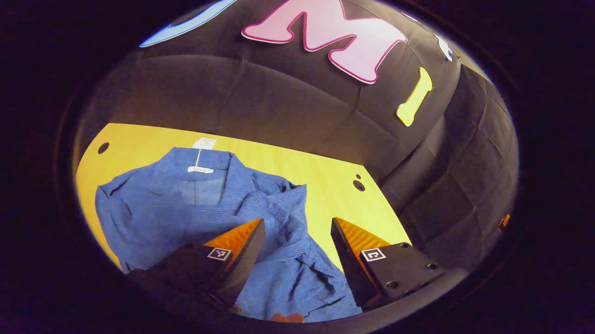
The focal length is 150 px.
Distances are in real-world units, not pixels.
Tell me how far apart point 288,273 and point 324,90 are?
1.414 feet

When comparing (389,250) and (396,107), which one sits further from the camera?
(396,107)

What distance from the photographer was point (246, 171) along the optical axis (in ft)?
1.02

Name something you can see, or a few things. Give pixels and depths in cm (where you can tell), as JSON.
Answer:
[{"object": "yellow table", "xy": [325, 185], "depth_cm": 40.4}, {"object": "blue shirt", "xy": [186, 208]}]

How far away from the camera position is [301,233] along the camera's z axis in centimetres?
23.4

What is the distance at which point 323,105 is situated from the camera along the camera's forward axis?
348 millimetres

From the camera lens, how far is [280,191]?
0.32 metres

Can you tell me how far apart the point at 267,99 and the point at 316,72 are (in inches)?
5.38

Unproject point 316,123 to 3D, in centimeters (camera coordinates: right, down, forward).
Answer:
(5.3, -15.4, 39.5)

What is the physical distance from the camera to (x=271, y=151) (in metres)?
0.42

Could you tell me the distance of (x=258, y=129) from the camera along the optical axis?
0.37m

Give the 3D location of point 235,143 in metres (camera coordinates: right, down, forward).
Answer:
(-0.170, -0.089, 0.377)

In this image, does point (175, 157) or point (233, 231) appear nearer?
point (233, 231)

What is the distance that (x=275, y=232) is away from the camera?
9.06 inches

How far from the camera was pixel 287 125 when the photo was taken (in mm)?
384

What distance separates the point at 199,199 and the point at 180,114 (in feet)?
0.79

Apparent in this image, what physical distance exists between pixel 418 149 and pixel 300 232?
0.66m

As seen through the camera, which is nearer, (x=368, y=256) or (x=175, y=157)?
(x=368, y=256)
